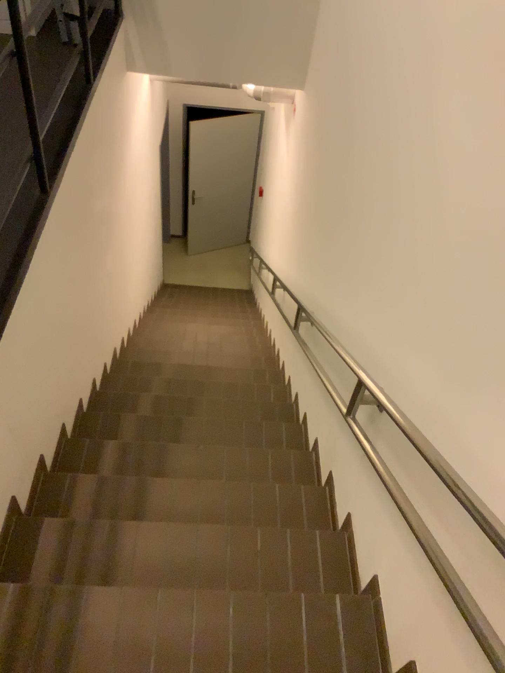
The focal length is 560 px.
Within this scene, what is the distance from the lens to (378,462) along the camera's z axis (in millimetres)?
1632

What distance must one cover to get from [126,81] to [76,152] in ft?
5.18

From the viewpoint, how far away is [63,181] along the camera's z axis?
7.47 ft

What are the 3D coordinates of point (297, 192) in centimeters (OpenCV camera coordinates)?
(31, -94, 385)

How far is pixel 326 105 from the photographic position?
2998mm

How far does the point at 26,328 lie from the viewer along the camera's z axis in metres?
1.93

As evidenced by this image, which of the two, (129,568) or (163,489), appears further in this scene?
(163,489)

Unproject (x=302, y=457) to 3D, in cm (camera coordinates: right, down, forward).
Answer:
(24, 61, 268)

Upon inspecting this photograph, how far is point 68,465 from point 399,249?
1.61 metres

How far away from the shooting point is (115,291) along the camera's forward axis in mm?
3768

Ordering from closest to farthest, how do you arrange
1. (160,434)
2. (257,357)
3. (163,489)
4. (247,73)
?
(163,489) < (160,434) < (247,73) < (257,357)

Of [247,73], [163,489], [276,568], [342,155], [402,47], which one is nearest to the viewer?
[402,47]

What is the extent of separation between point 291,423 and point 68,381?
3.90 ft

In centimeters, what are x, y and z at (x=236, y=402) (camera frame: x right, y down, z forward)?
(-9, 42, 328)

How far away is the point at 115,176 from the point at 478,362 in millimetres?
2840

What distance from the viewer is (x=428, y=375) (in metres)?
1.41

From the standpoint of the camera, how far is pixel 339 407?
2.21m

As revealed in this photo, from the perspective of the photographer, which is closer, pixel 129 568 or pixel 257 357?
pixel 129 568

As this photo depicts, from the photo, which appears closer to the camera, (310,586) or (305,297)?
(310,586)

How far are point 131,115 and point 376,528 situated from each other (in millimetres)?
3466

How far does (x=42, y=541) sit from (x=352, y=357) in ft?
4.17

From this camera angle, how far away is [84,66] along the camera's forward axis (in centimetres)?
261

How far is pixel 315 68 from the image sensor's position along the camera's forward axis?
342 centimetres
